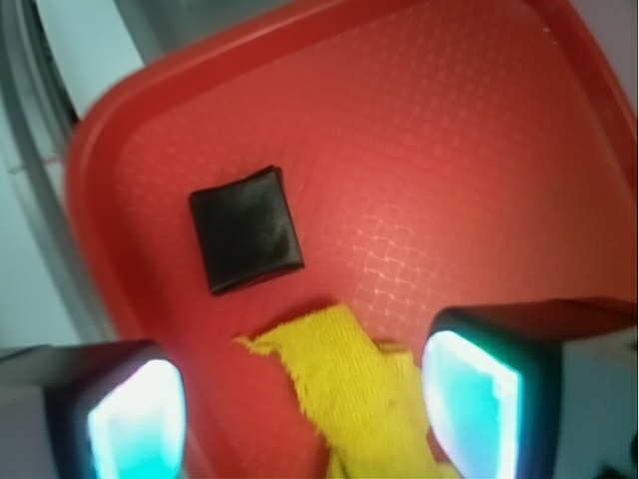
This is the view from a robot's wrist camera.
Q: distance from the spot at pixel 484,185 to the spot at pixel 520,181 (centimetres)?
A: About 2.1 cm.
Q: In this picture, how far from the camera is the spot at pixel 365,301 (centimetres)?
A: About 15.9 cm.
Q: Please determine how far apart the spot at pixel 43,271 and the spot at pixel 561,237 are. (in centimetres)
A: About 26.4 cm.
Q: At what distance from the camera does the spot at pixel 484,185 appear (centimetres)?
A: About 16.6 cm.
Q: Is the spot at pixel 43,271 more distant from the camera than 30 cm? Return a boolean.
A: False
